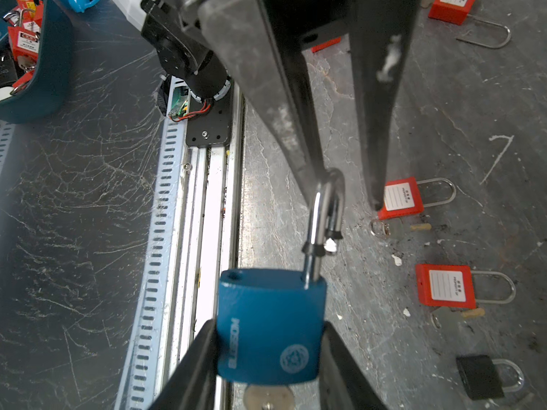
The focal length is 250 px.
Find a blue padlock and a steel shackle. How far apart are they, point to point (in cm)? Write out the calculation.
Blue padlock: at (271, 303), depth ≈ 8.1 cm
Steel shackle: at (324, 235), depth ≈ 8.8 cm
Offset across the image ≈ 2.8 cm
Depth offset = 8.8 - 8.1 = 0.7 cm
Total distance = √(offset across the image² + depth offset²) = √(2.8² + 0.7²) = 2.9 cm
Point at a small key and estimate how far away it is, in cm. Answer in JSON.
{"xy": [445, 318], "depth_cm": 25.9}
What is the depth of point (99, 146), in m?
0.421
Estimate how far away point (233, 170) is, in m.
0.358
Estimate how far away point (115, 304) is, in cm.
34.3
